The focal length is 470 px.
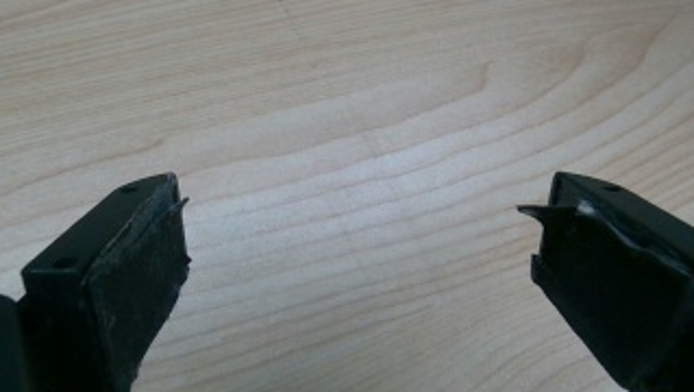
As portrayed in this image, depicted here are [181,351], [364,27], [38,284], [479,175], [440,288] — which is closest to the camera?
[38,284]

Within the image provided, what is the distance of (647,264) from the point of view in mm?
76

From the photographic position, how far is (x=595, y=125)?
0.644 feet

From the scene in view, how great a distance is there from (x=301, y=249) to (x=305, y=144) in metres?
0.042

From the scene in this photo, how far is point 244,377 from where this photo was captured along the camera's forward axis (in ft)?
0.422

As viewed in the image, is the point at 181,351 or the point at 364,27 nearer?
the point at 181,351

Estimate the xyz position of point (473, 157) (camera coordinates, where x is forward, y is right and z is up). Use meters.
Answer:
(0.179, 0.047, 0.014)

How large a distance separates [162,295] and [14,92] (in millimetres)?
128

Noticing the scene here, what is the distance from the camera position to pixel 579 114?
0.651 feet

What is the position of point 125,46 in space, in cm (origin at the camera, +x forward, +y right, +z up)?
(18.5, -8.8, 5.9)

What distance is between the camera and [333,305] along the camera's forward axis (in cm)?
14.3

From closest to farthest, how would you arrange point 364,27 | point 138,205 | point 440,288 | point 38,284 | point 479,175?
point 38,284
point 138,205
point 440,288
point 479,175
point 364,27

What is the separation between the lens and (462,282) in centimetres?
15.2

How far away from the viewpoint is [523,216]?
0.168m

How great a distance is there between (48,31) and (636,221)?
20.9 cm

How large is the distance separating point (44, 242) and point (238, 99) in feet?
0.270

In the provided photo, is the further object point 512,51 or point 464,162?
point 512,51

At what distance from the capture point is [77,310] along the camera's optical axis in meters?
0.066

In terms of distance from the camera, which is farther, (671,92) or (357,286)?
(671,92)

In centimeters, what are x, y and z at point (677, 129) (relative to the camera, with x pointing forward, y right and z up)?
(20.1, 13.8, 2.8)

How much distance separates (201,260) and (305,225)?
35 mm

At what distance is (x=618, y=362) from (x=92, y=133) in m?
0.167

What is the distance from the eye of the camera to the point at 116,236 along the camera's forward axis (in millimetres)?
76
